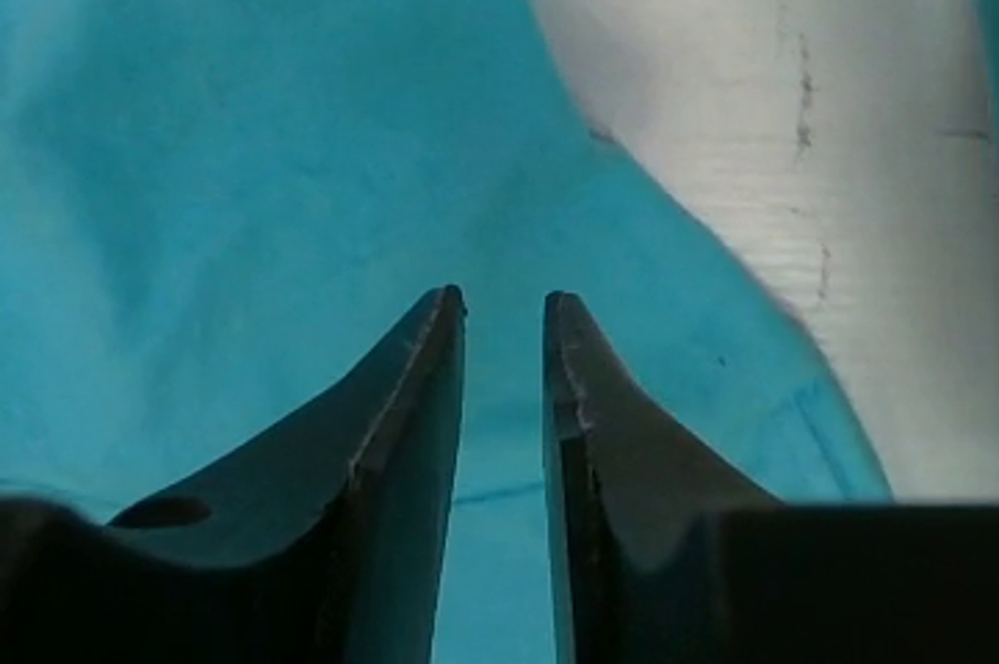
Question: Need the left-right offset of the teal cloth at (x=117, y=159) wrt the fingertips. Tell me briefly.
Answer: Around 7.8 cm left.

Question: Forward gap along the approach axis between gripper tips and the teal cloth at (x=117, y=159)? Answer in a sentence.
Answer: The teal cloth at (x=117, y=159) is 5.7 cm ahead.

